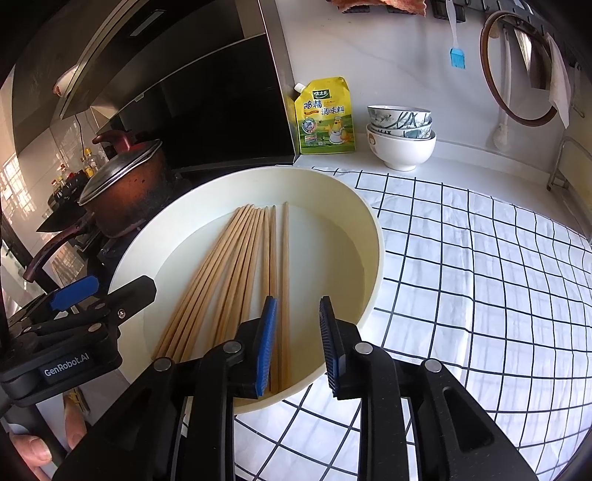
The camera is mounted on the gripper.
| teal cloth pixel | not in this picture |
